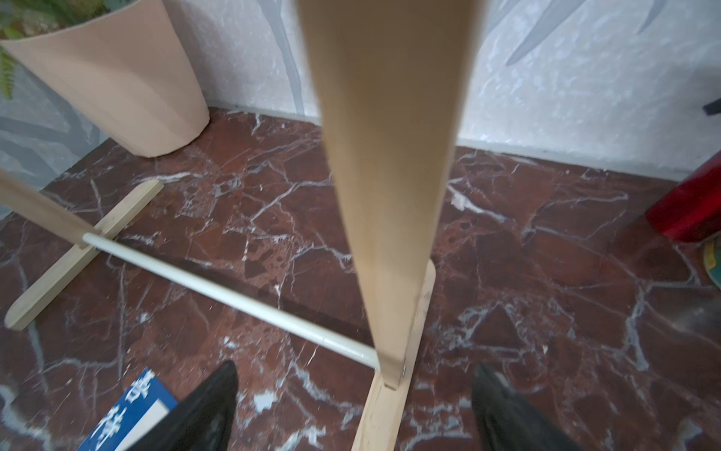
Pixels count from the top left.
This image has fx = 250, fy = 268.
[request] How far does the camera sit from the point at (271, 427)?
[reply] It's roughly 21.5 centimetres from the lens.
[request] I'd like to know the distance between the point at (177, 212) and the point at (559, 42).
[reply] Around 52.8 centimetres.
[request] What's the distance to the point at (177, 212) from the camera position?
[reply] The depth is 36.9 centimetres.
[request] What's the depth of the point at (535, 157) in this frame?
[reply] 34.7 centimetres from the camera.
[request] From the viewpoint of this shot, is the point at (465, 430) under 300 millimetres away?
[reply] yes
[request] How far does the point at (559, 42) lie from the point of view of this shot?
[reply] Around 28.8 centimetres.
